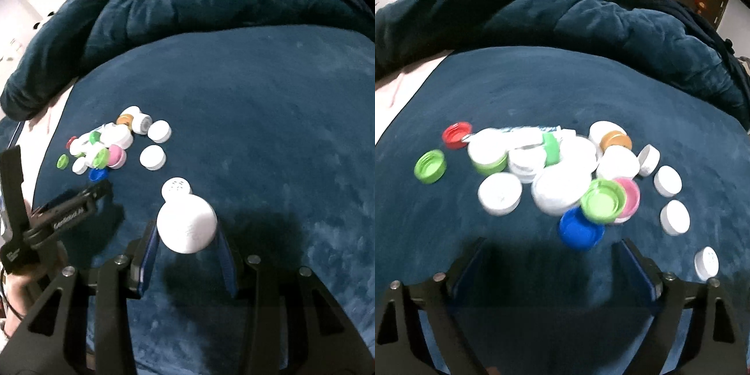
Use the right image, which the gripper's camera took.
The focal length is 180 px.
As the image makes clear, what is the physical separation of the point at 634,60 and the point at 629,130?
0.888ft

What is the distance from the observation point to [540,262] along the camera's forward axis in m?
0.111

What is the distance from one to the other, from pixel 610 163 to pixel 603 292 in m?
0.097

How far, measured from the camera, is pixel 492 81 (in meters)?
0.209

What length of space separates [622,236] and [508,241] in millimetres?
86

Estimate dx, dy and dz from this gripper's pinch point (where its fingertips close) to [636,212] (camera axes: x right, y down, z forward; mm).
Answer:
(69, -16, 14)

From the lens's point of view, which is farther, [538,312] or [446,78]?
[446,78]

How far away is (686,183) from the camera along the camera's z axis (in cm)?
17.7

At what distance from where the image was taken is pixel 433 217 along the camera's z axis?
10.9 cm

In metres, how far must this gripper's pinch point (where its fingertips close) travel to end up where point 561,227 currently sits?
0.016

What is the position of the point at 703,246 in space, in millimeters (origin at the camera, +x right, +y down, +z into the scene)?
(145, 59, 131)

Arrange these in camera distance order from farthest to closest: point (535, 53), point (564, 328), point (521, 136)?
point (535, 53)
point (521, 136)
point (564, 328)

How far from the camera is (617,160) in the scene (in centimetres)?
13.6

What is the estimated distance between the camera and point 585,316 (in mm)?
95

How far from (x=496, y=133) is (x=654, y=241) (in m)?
0.160

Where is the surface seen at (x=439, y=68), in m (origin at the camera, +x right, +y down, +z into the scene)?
(-0.238, -0.237, 0.226)

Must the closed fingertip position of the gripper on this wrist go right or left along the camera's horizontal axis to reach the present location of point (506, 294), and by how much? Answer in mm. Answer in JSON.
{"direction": "left", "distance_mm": 31}

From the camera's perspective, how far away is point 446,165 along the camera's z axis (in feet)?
0.439

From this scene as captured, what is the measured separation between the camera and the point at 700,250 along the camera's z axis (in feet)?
0.411

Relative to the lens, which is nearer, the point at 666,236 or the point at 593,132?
the point at 666,236

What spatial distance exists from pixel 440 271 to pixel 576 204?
11.0cm

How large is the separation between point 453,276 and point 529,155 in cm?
9.5

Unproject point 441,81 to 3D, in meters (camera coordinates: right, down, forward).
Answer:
(-0.193, -0.175, 0.198)

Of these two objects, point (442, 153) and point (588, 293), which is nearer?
point (588, 293)

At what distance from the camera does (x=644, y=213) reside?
14.5 centimetres

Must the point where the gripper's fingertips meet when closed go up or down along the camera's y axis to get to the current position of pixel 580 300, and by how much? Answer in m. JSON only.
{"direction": "down", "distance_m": 0.038}

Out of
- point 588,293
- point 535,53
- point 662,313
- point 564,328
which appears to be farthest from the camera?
point 535,53
